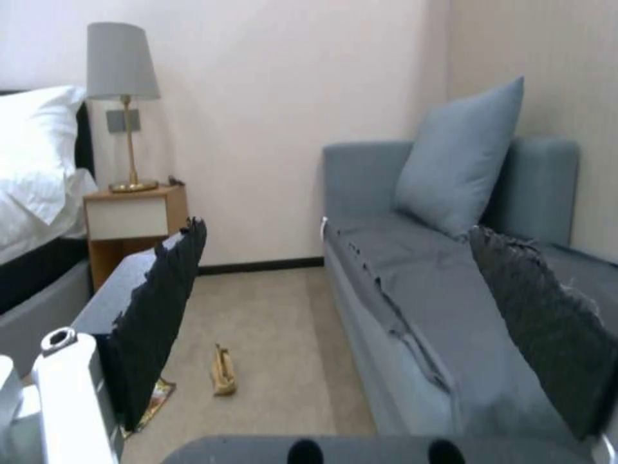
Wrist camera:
deeper of the surface at (208, 393) and the surface at (467, 77) = the surface at (467, 77)
the surface at (46, 234) camera range = 1.25 m
camera range to the surface at (138, 130) = 1.79 m
the surface at (506, 188) camera depth = 1.22 m
